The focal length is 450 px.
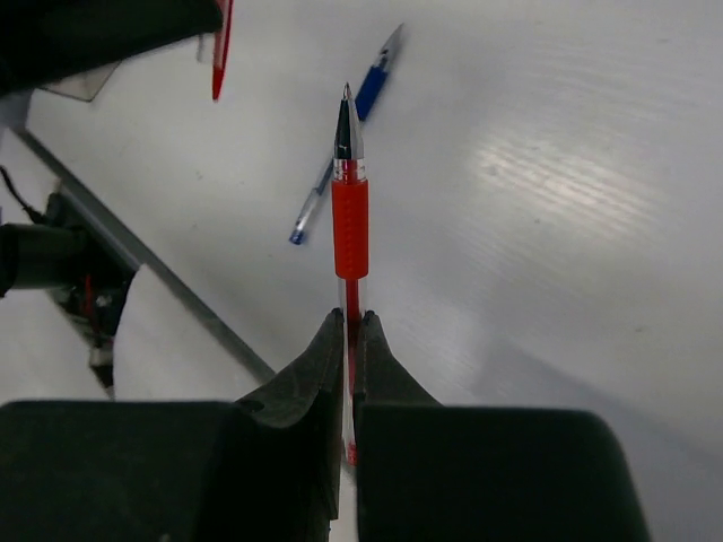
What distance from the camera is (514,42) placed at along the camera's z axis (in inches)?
7.97

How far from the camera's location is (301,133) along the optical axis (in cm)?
28.1

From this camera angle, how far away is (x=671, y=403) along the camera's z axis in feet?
0.54

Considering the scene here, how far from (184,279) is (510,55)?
28.2 cm

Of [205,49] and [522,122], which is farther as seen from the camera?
[205,49]

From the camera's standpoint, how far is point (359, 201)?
12.1 centimetres

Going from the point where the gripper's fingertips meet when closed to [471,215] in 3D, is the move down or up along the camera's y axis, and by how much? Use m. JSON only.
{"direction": "up", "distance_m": 0.044}

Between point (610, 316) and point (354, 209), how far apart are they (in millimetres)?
122

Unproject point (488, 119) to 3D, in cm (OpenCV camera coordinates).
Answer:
(5.6, -7.0, 20.9)

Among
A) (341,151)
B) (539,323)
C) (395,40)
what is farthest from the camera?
(395,40)

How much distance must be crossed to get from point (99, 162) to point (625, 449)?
496 millimetres

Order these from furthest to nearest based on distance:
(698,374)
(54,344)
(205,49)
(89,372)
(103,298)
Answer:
(54,344)
(89,372)
(103,298)
(205,49)
(698,374)

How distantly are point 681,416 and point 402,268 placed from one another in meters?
0.13

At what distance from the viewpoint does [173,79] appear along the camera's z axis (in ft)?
1.21

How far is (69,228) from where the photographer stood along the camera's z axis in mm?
438

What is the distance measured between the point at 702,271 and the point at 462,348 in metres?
0.10

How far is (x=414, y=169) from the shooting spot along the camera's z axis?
0.23m

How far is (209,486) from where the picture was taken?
0.03 metres

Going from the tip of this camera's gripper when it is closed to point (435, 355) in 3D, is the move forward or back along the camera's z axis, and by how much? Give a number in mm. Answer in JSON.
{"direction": "forward", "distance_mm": 75}

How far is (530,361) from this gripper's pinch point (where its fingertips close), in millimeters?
93

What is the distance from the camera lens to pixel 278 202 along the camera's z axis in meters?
0.29

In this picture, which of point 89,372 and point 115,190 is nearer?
point 115,190

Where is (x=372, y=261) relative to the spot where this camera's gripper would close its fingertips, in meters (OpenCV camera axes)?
(0.006, -0.023, 0.098)

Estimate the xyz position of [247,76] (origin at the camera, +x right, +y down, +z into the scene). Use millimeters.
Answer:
(-87, -136, 312)

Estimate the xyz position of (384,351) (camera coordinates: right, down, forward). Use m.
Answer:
(0.003, 0.020, 0.107)

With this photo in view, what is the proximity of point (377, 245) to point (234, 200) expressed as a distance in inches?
5.15

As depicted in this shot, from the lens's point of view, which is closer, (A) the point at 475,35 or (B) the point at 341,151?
(B) the point at 341,151
